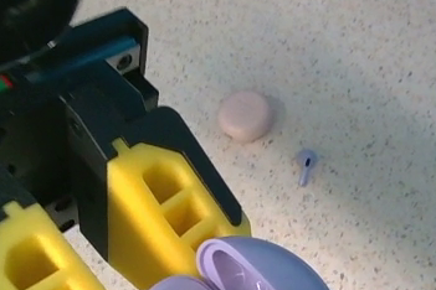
The estimated width of the small round pale pink case located at [245, 114] is 4.8 centimetres.
